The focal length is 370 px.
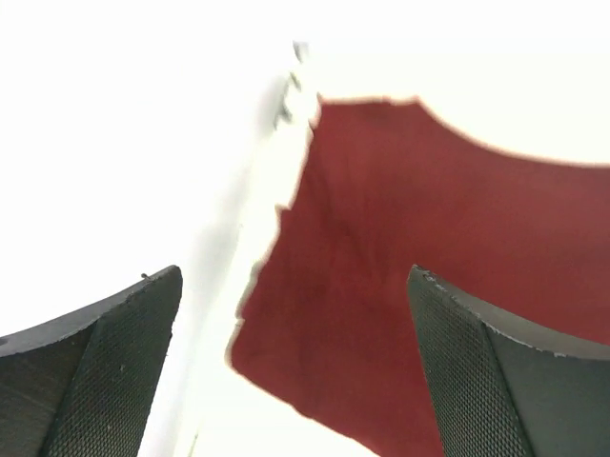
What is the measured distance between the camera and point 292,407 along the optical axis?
0.862 ft

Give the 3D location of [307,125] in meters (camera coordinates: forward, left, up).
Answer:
(0.298, 0.003, 0.085)

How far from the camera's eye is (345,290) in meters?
0.264

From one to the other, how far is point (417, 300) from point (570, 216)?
0.149 m

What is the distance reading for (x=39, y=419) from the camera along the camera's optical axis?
64 mm

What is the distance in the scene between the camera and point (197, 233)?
0.307 metres

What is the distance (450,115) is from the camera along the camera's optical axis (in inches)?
10.07

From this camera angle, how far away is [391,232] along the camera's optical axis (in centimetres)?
25.7

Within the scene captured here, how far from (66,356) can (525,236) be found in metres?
0.237

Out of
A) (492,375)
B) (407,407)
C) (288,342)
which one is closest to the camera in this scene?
(492,375)

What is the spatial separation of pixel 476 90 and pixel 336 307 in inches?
7.01

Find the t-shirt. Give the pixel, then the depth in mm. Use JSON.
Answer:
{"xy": [381, 228], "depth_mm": 260}

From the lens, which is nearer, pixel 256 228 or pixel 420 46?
pixel 420 46

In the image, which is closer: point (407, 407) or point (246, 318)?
point (407, 407)

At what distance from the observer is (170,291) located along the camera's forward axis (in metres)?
0.124

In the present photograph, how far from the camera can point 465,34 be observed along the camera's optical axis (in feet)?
0.820

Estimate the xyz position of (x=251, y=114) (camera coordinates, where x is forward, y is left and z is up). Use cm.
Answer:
(31.0, 5.0, 9.8)

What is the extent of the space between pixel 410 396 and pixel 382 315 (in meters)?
0.054
